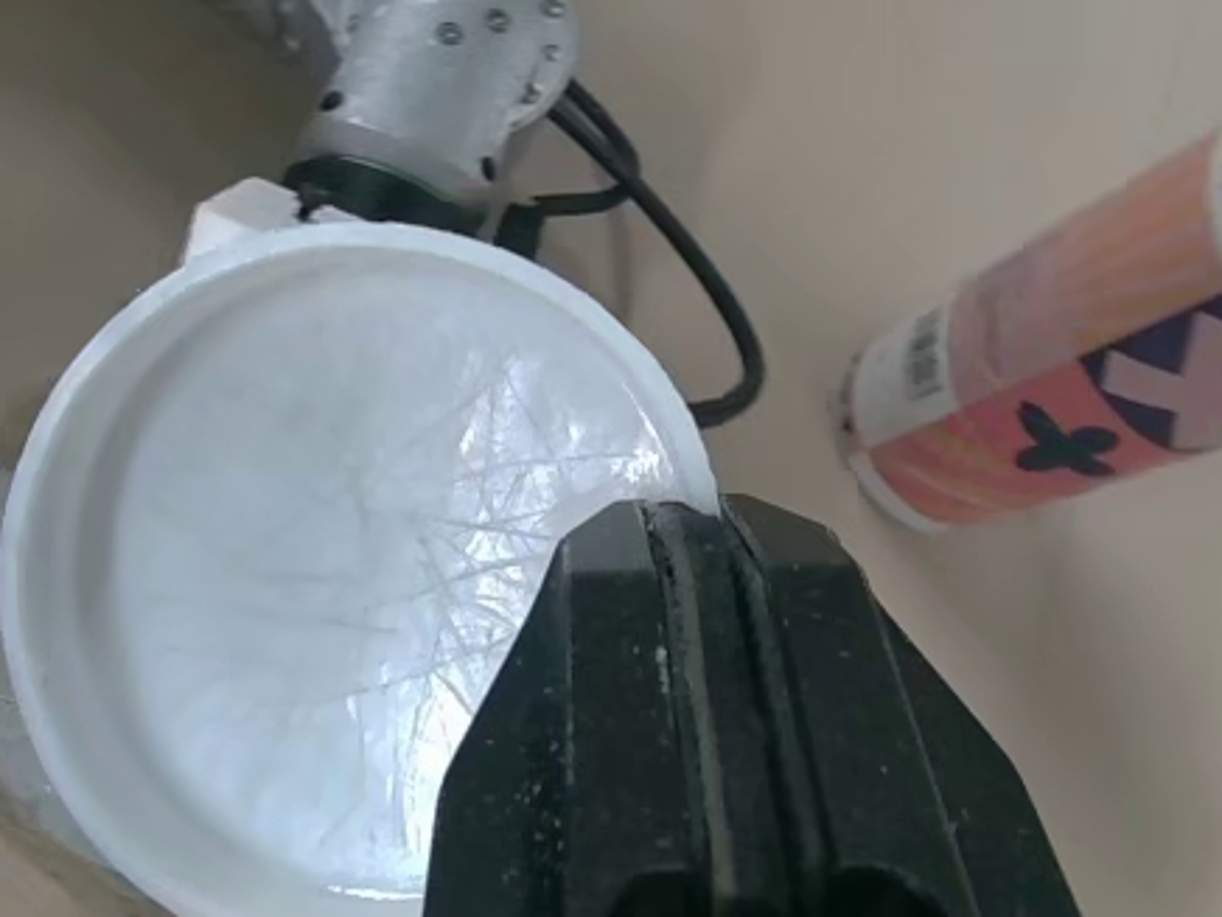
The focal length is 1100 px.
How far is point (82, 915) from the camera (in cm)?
22.9
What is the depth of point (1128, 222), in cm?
23.1
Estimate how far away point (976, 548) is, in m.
0.344
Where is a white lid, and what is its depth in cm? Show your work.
Pixel: (304, 480)
Opposite edges: (111, 860), (512, 257)
Size in pixels = √((512 - 111)² + (860 - 257)²) = 724 px
Physical size ≈ 6.7 cm
Depth = focal length · physical size / size in pixels = 1100 · 6.7 / 724 = 10.2 cm
